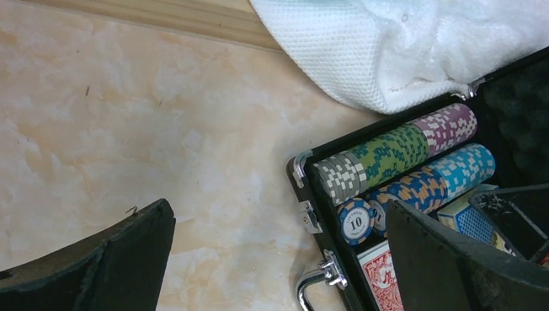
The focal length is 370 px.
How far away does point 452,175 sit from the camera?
32.8 centimetres

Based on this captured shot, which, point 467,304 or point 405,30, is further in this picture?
point 405,30

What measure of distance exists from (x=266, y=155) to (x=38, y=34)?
0.21 m

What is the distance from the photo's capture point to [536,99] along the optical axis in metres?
0.33

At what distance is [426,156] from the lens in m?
0.33

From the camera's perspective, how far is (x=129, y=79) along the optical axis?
30.3cm

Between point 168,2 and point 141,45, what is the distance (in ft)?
0.16

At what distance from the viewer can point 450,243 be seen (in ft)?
0.32

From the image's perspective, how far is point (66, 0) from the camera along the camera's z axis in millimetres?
286

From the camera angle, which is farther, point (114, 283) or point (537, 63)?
point (537, 63)

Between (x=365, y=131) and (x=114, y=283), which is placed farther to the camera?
(x=365, y=131)

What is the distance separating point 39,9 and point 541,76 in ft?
1.41

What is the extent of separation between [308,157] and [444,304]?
0.21m

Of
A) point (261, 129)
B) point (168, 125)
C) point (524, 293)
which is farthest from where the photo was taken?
point (261, 129)

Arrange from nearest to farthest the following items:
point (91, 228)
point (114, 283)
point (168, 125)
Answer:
1. point (114, 283)
2. point (91, 228)
3. point (168, 125)

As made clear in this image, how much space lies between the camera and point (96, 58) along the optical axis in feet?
0.98

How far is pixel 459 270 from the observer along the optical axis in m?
0.09

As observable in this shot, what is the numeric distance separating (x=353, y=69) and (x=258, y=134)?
0.10 m

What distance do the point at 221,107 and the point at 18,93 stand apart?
0.15m

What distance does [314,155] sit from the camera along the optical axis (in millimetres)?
303

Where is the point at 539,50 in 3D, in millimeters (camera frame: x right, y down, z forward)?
(230, -91, 312)

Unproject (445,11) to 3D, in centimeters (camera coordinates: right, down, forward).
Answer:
(15.9, -13.4, 33.6)

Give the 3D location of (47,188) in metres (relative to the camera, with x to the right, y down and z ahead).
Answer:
(-0.168, 0.024, 0.268)
